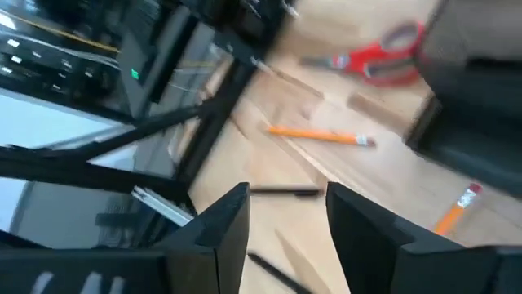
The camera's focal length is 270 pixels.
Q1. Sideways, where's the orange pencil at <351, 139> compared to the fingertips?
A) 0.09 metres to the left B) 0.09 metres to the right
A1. B)

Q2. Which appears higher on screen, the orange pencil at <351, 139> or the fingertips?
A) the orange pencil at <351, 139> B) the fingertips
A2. A)

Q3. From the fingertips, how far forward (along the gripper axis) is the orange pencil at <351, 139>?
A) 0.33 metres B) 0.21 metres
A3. B)

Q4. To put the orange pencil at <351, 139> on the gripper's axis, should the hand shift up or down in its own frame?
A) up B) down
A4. B)

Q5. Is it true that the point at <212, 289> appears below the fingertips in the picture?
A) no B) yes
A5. B)

